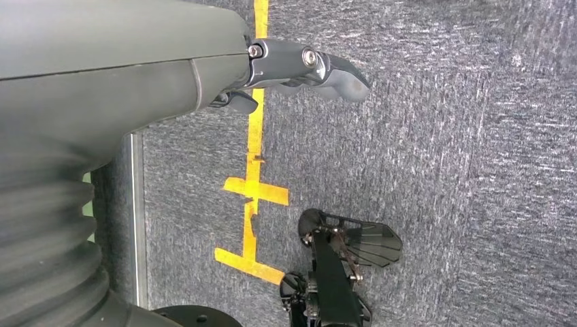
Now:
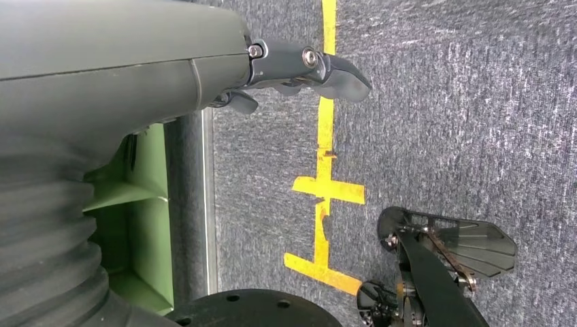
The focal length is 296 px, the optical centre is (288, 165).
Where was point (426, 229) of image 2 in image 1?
[336, 230]
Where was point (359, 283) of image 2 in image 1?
[282, 274]
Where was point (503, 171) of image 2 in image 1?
[396, 183]
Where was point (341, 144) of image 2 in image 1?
[269, 150]
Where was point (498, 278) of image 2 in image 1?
[388, 268]
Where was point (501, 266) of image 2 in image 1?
[391, 258]
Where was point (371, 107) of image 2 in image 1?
[296, 120]
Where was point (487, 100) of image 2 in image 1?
[387, 124]
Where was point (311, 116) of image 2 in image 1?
[242, 121]
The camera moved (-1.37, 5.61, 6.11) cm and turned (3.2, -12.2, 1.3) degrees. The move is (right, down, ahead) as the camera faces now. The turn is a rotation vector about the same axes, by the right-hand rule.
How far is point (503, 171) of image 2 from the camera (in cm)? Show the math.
In image 1: (396, 183)
Lens distortion: small
Corrected for the turn = (396, 183) rotated by (-3.2, 12.2, -1.3) degrees = (476, 199)
Shift in y = 199 − 171 = 28 px
Pixels from centre = 199 − 165 = 34 px
Depth = (focal length × move down − pixels from centre × move ahead) ÷ shift = (296 × 5.61 − 34 × 6.11) ÷ 28 = (1660.56 − 207.74) ÷ 28 = 1452.82 ÷ 28 = 51.9 cm
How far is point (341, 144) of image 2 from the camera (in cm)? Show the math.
In image 1: (269, 150)
Lens distortion: small
Corrected for the turn = (269, 150) rotated by (-3.2, 12.2, -1.3) degrees = (332, 166)
Shift in y = 166 − 144 = 22 px
Pixels from centre = 166 − 165 = 1 px
Depth = (focal length × move down − pixels from centre × move ahead) ÷ shift = (296 × 5.61 − 1 × 6.11) ÷ 22 = (1660.56 − 6.11) ÷ 22 = 1654.45 ÷ 22 = 75.2 cm
